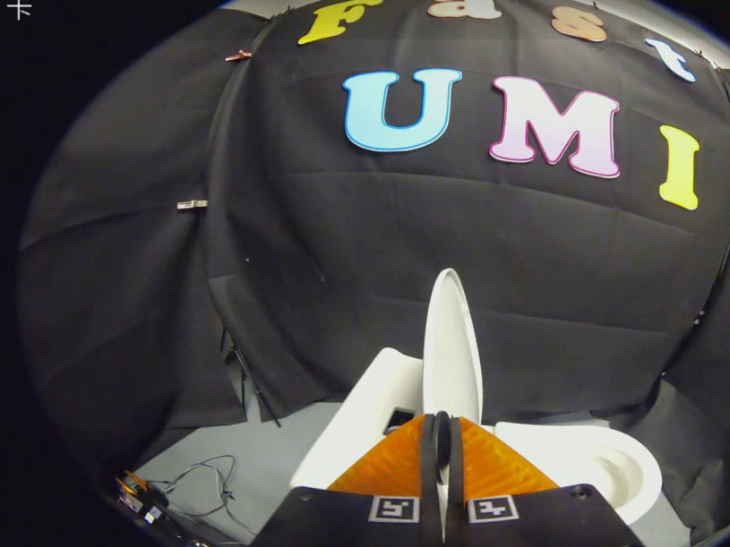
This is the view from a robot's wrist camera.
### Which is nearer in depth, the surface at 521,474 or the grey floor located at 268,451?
The surface at 521,474

